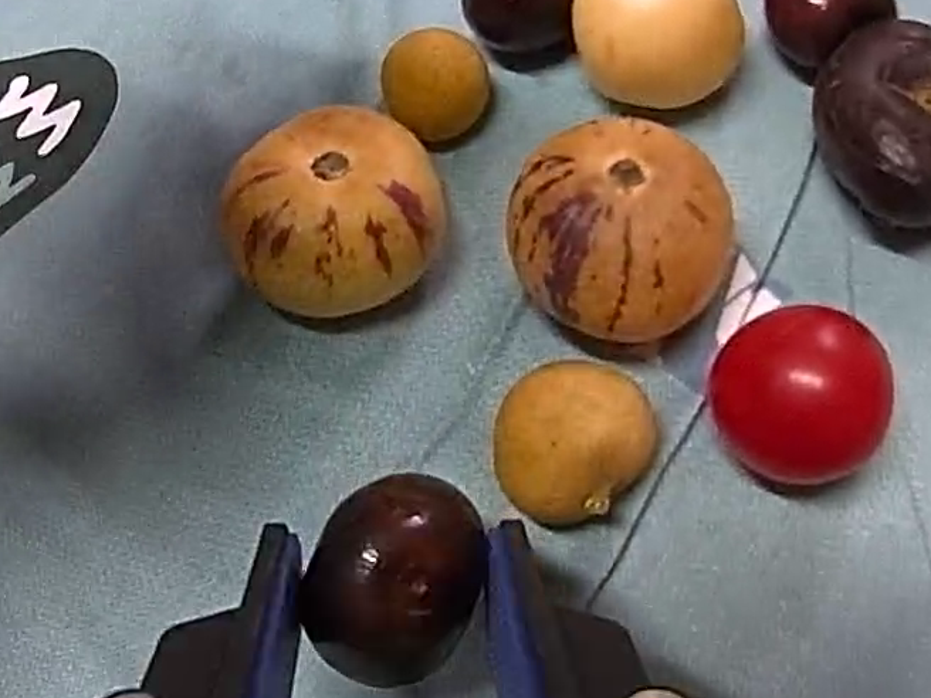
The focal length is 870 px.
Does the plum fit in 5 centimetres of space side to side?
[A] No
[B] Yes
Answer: B
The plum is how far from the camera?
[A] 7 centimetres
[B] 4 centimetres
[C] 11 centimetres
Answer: C
